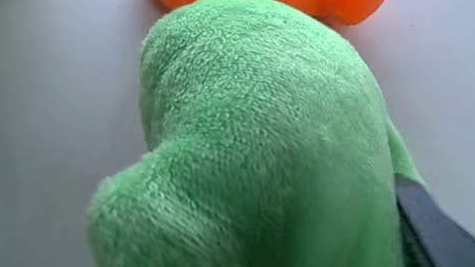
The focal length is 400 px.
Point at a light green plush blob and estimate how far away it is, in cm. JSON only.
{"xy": [253, 222], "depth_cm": 5.5}
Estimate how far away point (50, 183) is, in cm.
11.5
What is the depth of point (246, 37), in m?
0.070
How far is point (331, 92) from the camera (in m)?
0.065
